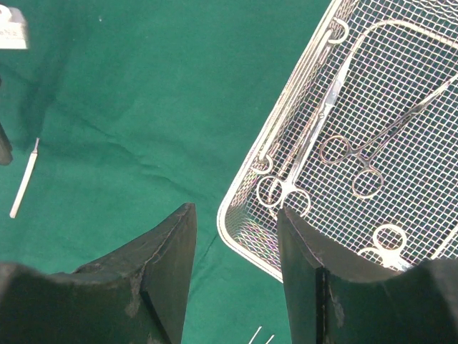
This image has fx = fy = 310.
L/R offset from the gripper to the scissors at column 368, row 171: right by 12 cm
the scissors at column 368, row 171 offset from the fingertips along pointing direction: 10 cm
